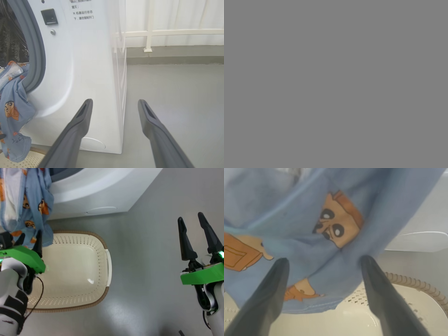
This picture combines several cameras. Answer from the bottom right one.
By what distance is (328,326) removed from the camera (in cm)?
33.4

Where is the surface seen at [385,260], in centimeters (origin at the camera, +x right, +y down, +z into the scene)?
(10.4, 1.7, 40.5)

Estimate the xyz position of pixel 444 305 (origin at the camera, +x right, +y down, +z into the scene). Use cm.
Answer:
(13.1, 6.5, 23.7)

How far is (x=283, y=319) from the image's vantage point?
0.312m

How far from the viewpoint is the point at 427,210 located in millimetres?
214

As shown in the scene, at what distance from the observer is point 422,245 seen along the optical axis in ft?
1.234

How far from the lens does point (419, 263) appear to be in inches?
16.92

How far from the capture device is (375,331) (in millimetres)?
345

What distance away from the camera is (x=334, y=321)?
13.29 inches

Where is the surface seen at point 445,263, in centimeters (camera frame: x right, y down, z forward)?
(25.7, 2.7, 45.2)

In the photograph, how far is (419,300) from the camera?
25.5 cm

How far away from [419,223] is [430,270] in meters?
0.222

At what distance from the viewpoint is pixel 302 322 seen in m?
0.321
